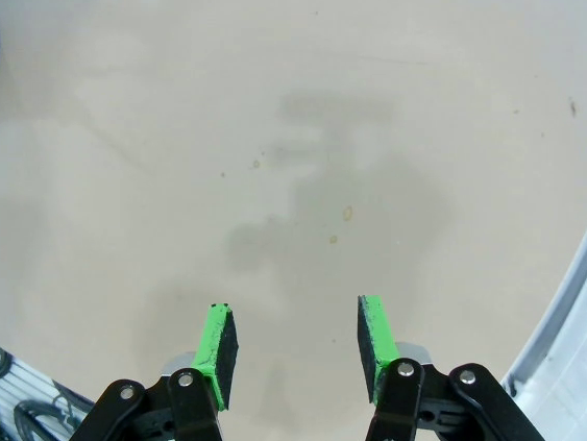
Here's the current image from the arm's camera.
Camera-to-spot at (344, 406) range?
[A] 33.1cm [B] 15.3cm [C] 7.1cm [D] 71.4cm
[A]
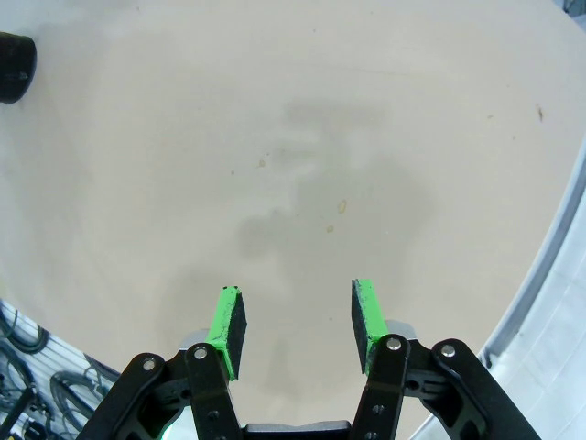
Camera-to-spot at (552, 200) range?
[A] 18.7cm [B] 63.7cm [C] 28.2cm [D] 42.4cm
[C]
